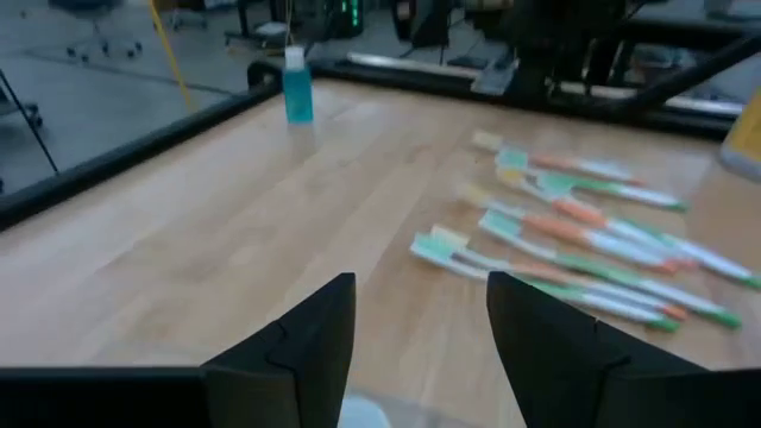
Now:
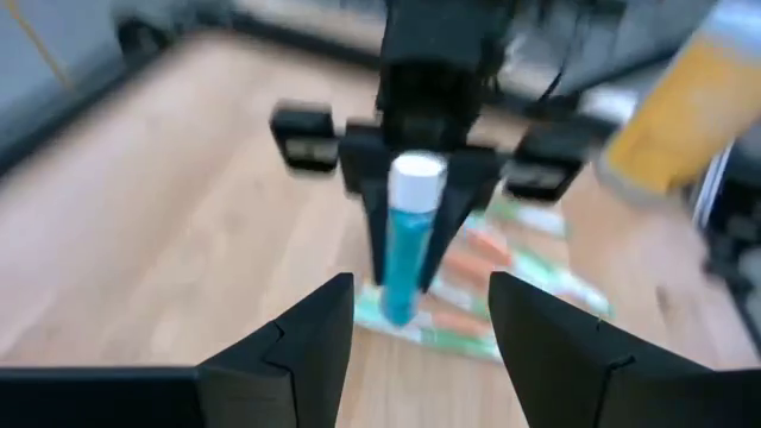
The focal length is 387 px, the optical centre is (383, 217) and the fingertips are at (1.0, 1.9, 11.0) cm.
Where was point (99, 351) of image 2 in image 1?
[183, 267]
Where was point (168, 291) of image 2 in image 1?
[250, 229]
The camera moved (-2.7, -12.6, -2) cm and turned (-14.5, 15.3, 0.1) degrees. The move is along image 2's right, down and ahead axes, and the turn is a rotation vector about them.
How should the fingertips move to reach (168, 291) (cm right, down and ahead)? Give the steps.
Match in image 1: (250, 229)
Lens distortion: small
With the camera's turn undone = (250, 229) rotated by (14.5, -15.3, -0.1) degrees = (113, 124)
Parallax in y = 124 - 291 = -167 px
Pixels from centre = 124 - 217 = -93 px
Depth = (focal length * move down - pixels from centre * move ahead) / parallax = (387 * (-12.6) - (-93) * (-2)) / (-167) = (-4876.2 - 186) / (-167) = -5062.2 / (-167) = 30.3 cm
Right of the camera ~ -17.0 cm
Down from the camera ~ 5.9 cm
From the fingertips = (right, down, depth) - fingertips = (-17.0, 5.9, 30.3) - (1.0, 1.9, 11.0) = (-18.0, 4.0, 19.3) cm
Would closing now pinch that exact spot? no
